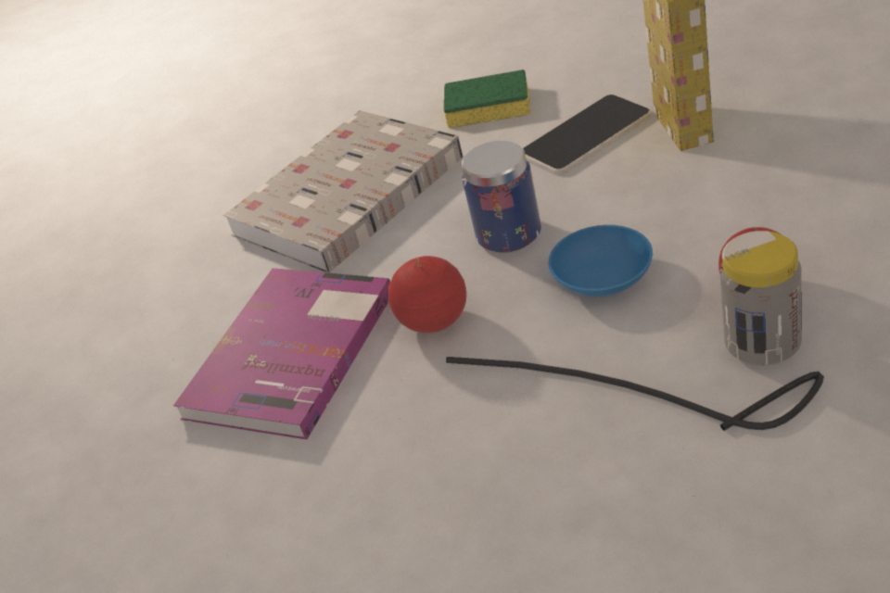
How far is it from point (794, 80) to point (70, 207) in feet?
3.085

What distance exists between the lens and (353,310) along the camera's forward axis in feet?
3.771

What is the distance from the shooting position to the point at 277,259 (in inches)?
50.52

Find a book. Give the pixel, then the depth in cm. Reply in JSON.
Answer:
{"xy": [344, 189], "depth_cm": 131.0}

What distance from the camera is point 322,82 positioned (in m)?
1.597

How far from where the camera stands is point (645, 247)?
3.701 ft

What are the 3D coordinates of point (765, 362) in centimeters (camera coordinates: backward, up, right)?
(-99.2, -5.9, 28.6)

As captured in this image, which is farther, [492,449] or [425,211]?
[425,211]

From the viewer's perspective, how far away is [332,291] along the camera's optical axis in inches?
46.54

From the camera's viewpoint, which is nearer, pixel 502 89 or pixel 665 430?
pixel 665 430

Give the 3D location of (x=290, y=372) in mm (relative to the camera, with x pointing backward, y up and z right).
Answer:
(-1096, -75, -152)

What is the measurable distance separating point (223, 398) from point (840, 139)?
2.386 ft

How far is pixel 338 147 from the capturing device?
1.387m

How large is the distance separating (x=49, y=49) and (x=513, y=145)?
1.072 m

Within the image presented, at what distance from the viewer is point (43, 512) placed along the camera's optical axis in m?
1.047

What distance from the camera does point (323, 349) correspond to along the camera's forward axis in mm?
1112

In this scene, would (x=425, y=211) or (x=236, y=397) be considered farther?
(x=425, y=211)

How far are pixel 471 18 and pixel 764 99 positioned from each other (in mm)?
505
